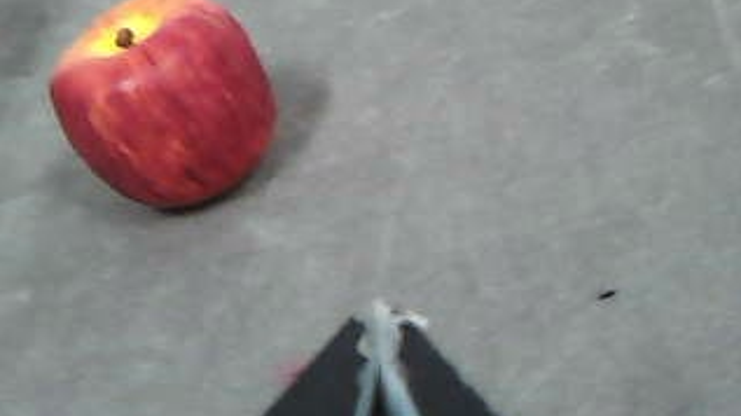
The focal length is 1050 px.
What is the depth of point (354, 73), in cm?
42.2
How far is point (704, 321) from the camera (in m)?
0.27
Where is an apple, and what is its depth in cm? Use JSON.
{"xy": [162, 94], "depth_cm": 34.0}
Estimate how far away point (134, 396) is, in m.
0.31
